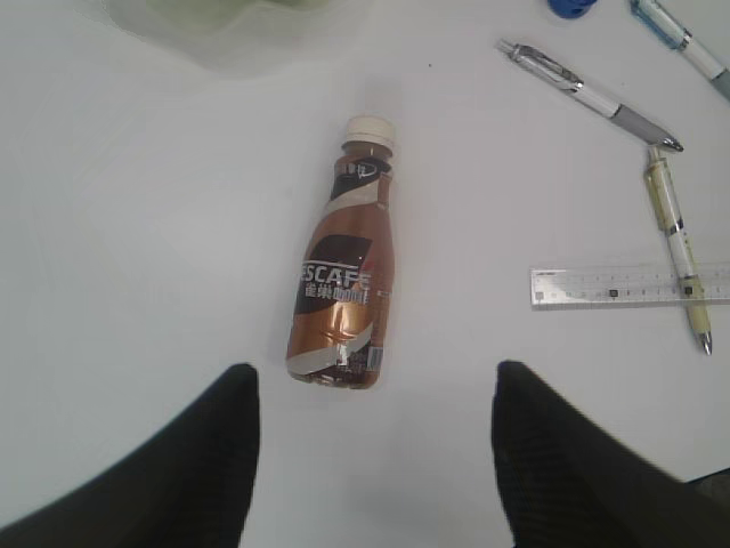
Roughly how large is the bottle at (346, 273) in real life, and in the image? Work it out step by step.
Real size ≈ 16.2 cm
Endpoints: (330, 385), (369, 116)
Size in the image = √((369 − 330)² + (385 − 116)²) = 272 px
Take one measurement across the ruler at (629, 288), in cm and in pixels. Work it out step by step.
Real size ≈ 2.8 cm
Endpoints: (629, 266), (630, 307)
Size in the image = √((630 − 629)² + (307 − 266)²) = 41 px
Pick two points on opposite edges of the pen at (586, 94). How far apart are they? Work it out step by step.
Real size ≈ 14.4 cm
Endpoints: (499, 40), (675, 150)
Size in the image = √((675 − 499)² + (150 − 40)²) = 208 px
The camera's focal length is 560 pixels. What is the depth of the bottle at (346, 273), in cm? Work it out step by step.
Depth = focal length × real size ÷ size in the image = 560 × 16.2 ÷ 272 = 33.4 cm
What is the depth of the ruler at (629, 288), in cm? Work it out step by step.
Depth = focal length × real size ÷ size in the image = 560 × 2.8 ÷ 41 = 38.2 cm
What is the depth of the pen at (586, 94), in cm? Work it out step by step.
Depth = focal length × real size ÷ size in the image = 560 × 14.4 ÷ 208 = 38.8 cm
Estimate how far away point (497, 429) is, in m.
0.115
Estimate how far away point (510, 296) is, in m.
0.383
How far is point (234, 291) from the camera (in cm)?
36.9
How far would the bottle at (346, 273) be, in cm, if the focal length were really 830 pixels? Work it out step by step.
Depth = focal length × real size ÷ size in the image = 830 × 16.2 ÷ 272 = 49.4 cm
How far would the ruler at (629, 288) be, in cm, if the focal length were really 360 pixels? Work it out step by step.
Depth = focal length × real size ÷ size in the image = 360 × 2.8 ÷ 41 = 24.6 cm
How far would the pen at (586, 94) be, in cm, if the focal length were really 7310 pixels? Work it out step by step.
Depth = focal length × real size ÷ size in the image = 7310 × 14.4 ÷ 208 = 506.1 cm
